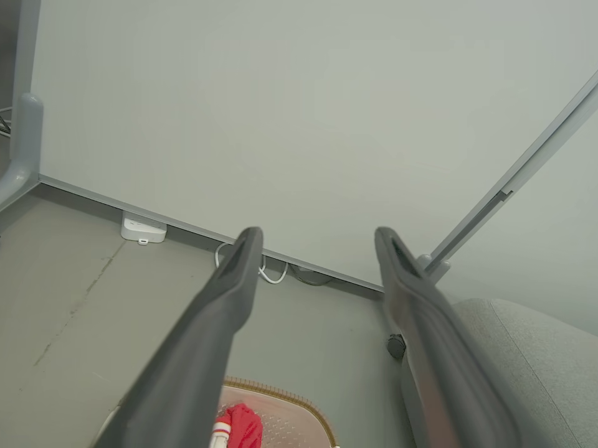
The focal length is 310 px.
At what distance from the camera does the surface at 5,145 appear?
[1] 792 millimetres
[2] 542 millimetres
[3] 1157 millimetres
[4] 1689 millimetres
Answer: [1]
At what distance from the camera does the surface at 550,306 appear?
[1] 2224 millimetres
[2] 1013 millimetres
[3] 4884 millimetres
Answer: [2]
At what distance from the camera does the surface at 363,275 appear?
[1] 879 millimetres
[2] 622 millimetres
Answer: [1]
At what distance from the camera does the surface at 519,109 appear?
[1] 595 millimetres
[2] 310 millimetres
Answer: [1]
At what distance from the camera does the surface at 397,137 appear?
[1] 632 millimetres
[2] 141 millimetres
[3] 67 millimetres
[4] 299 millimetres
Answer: [1]
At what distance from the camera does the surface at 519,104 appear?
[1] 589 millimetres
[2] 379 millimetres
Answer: [1]
